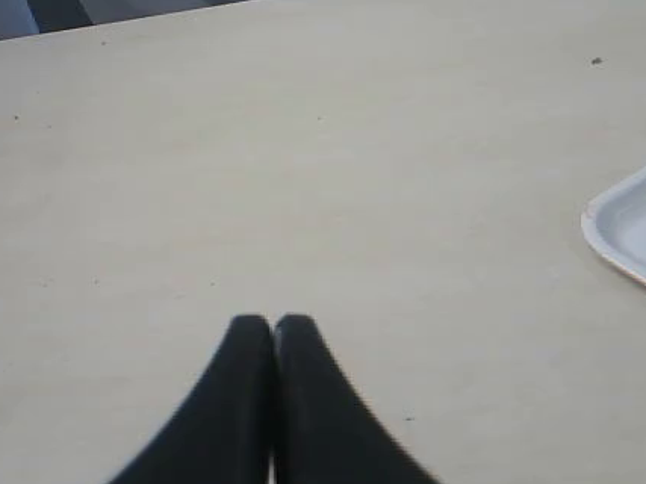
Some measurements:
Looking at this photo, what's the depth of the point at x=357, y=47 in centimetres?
54

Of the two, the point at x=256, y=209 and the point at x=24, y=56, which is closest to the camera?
point at x=256, y=209

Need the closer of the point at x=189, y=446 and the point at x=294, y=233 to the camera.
point at x=189, y=446

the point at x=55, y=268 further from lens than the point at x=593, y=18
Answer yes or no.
no

